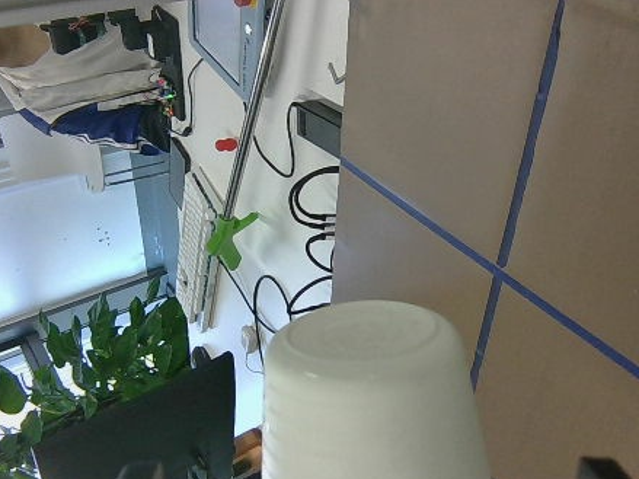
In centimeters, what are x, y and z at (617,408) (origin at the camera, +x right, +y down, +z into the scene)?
(23.6, 13.4, 53.4)

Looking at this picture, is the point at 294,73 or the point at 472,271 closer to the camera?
the point at 472,271

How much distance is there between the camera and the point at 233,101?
3.549 ft

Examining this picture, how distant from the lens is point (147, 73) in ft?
5.17

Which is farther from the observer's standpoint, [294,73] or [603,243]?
[294,73]

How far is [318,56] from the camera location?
85.0 centimetres

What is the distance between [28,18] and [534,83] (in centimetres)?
36.6

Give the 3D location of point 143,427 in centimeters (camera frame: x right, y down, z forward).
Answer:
(-26.3, 28.1, 101.2)

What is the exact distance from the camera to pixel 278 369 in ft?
0.59

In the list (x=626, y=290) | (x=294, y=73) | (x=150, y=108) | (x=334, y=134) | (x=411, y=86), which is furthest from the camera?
(x=150, y=108)

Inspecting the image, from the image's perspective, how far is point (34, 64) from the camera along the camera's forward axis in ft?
4.83

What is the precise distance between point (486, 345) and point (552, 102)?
252 mm

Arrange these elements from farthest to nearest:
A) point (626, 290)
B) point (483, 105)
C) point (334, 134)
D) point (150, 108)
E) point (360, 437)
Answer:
point (150, 108) > point (334, 134) > point (483, 105) > point (626, 290) > point (360, 437)

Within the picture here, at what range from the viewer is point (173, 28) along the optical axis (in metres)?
1.20

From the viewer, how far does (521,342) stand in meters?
0.60

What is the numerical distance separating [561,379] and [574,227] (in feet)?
0.47

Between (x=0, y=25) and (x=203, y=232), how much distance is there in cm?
87.8

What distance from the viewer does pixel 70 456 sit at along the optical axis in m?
0.94

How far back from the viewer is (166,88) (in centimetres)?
127.0

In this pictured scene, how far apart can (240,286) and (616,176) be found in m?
0.93

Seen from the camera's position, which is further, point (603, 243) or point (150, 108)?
point (150, 108)

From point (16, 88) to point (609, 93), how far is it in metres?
1.39

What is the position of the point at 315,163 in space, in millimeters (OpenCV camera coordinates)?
(-6, -106, 937)
